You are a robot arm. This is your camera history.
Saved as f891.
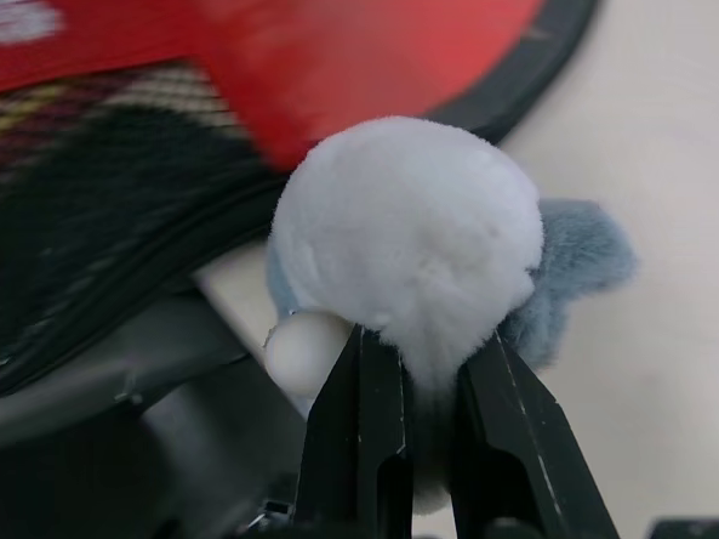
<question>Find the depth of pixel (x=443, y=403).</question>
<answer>2.8 in.</answer>
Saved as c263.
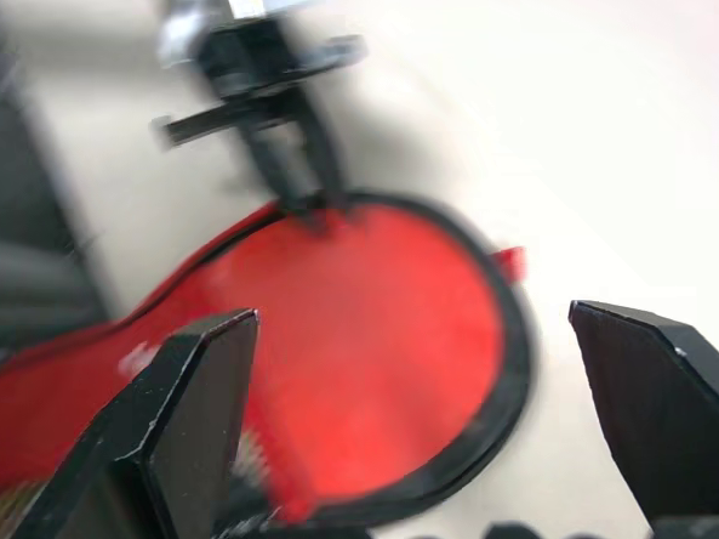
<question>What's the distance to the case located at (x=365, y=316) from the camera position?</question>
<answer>9.6 in.</answer>
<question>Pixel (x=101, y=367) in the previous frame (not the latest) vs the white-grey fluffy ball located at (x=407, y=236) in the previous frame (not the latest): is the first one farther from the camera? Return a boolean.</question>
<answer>True</answer>
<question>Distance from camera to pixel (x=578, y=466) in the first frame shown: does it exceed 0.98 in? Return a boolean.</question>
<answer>True</answer>
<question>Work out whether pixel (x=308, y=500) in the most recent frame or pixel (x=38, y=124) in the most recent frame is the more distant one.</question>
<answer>Pixel (x=38, y=124) in the most recent frame.</answer>
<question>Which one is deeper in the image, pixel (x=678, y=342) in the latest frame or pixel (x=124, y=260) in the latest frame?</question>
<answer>Pixel (x=124, y=260) in the latest frame.</answer>
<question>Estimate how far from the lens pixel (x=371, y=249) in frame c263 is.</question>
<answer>10.4 in.</answer>
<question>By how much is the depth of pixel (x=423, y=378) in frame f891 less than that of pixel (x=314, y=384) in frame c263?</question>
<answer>6.0 in.</answer>
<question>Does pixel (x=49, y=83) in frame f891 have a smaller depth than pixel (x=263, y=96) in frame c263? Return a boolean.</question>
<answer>True</answer>
